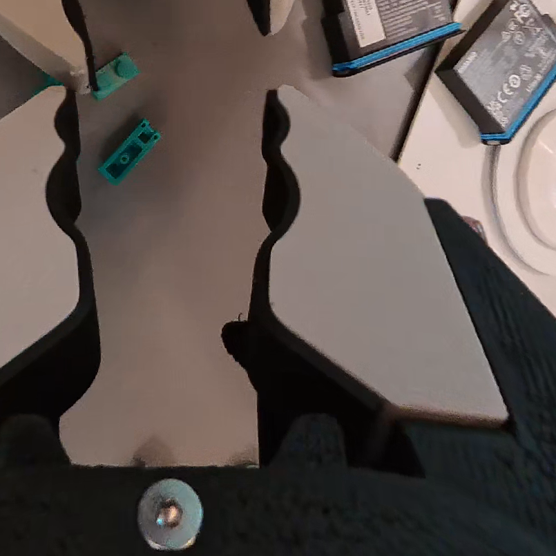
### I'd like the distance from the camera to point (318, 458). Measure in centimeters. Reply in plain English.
From the viewpoint of this photo, point (318, 458) is 6.6cm away.

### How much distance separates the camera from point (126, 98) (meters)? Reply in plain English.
Point (126, 98) sits 0.165m from the camera.

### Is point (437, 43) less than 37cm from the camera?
yes

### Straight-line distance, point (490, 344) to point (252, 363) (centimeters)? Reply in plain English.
The real-world distance between point (490, 344) and point (252, 363) is approximately 3.0cm.

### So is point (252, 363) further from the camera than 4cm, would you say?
yes

